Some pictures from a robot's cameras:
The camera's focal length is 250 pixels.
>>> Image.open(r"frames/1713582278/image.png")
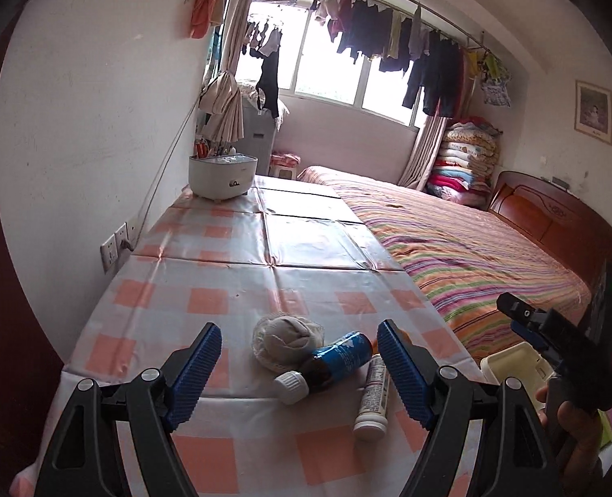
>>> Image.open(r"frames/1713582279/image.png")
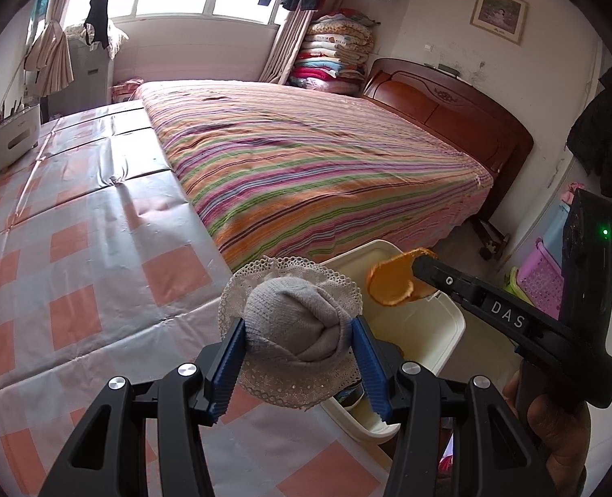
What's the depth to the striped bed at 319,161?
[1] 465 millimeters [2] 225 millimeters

1

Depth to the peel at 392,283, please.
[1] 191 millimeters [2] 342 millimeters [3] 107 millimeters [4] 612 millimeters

1

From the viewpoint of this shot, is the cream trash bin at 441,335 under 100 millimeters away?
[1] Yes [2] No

2

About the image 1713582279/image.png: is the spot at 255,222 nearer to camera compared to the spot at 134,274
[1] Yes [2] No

2

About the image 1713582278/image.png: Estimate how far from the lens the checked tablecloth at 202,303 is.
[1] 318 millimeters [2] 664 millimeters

1

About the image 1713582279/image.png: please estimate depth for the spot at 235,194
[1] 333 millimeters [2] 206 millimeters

1

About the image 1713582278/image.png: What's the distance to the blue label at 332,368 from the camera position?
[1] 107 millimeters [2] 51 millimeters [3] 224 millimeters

3

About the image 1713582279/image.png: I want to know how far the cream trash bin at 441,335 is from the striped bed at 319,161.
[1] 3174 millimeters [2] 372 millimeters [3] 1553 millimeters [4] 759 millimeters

2

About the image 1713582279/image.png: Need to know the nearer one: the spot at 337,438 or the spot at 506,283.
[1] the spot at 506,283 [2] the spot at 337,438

2

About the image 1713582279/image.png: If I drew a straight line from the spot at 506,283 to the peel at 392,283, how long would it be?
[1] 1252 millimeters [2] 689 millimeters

1

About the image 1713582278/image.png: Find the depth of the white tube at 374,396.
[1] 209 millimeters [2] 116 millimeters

1

